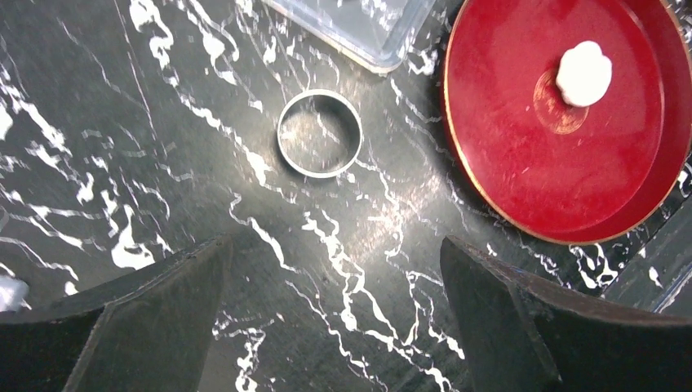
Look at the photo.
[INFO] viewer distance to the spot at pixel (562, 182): 0.373 metres
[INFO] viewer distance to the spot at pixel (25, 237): 0.271 metres
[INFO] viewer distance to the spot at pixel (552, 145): 0.370 metres
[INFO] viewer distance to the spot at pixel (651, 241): 0.407 metres
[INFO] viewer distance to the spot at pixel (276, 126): 0.313 metres
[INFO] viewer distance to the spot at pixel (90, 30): 0.281 metres
